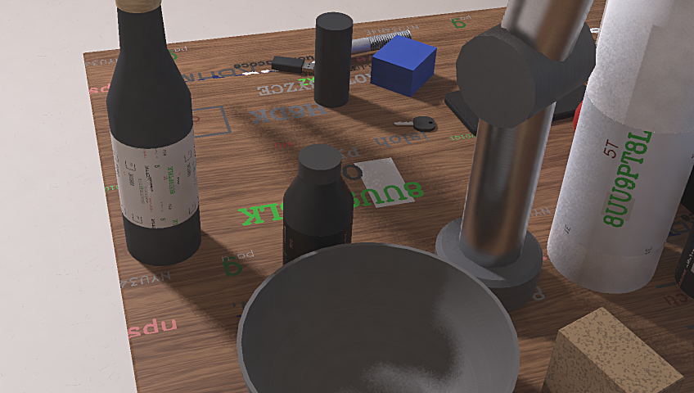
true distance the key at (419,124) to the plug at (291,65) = 15.5 cm.
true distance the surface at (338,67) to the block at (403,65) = 7.3 cm.
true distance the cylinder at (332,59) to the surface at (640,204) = 33.4 cm.
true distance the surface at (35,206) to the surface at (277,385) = 151.7 cm.
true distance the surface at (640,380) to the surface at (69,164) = 177.6 cm.
